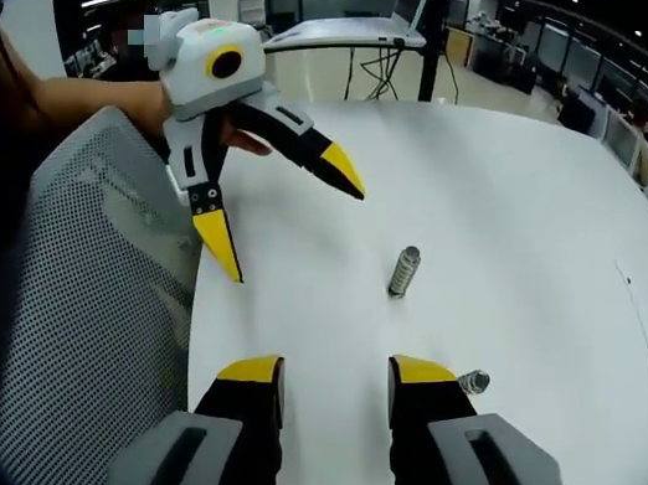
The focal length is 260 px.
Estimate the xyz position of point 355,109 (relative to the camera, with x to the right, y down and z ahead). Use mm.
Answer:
(59, -251, 450)

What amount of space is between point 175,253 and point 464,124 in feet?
1.751

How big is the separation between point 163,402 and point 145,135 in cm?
25.9

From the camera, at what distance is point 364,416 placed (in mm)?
158

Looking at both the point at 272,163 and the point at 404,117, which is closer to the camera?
the point at 272,163

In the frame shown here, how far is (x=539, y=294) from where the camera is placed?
0.676 feet

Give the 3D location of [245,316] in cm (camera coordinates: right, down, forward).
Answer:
(-6.7, 6.3, 21.0)

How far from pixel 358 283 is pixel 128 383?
219mm

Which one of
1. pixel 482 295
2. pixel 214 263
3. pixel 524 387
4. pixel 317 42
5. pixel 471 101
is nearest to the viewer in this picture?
pixel 524 387

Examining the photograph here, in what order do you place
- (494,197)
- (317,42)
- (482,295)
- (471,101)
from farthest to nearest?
1. (471,101)
2. (317,42)
3. (494,197)
4. (482,295)

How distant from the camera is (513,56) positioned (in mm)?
2786

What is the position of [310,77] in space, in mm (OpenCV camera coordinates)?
(-158, -1963, 2689)

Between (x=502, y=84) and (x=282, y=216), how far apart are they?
541.1 cm

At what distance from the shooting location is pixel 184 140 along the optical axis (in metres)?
0.160

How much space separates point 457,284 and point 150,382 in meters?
0.290

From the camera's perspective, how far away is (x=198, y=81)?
0.425 ft

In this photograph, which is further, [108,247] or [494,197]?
[494,197]

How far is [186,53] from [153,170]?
0.153 metres

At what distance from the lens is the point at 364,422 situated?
0.155 m

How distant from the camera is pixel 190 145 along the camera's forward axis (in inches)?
6.34

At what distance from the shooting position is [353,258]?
0.244 meters

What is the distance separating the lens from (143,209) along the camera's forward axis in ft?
0.726

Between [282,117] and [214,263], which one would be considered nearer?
[282,117]
